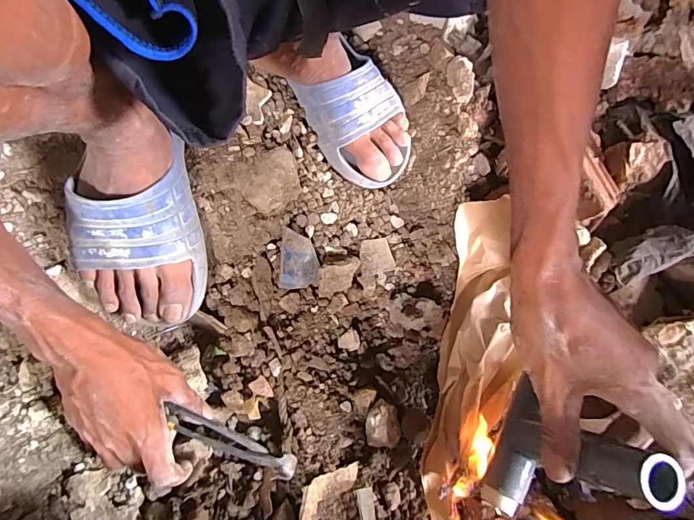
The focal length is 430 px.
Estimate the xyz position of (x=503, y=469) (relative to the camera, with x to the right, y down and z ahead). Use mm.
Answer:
(126, 169, 353)

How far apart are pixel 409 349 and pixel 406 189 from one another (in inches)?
7.32

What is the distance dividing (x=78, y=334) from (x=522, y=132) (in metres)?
0.339

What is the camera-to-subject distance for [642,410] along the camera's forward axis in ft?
0.852

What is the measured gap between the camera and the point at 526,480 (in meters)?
0.345

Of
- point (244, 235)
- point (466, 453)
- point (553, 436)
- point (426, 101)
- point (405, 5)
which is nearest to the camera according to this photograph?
point (553, 436)

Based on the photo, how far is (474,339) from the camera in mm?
417

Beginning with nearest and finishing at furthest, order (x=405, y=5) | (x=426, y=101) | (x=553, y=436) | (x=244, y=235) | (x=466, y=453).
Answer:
(x=553, y=436) → (x=405, y=5) → (x=466, y=453) → (x=244, y=235) → (x=426, y=101)

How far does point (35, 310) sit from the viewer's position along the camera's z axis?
295 mm

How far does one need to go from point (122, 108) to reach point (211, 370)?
262 mm

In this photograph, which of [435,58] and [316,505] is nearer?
[316,505]

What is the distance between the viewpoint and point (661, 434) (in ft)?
0.850

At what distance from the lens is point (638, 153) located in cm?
47.6

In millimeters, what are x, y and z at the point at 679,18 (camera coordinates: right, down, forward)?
(378, -277, 503)

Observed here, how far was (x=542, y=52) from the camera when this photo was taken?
0.786ft

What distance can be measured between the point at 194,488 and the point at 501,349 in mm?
322

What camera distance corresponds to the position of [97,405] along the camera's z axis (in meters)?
0.326

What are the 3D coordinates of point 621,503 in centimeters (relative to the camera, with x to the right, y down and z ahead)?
(27.7, 24.7, 45.0)

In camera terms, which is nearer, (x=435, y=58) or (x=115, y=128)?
(x=115, y=128)

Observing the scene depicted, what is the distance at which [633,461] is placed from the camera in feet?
0.901

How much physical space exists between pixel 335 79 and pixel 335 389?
0.322 meters

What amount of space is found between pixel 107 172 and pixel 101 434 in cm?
21.7

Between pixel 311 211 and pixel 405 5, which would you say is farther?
pixel 311 211
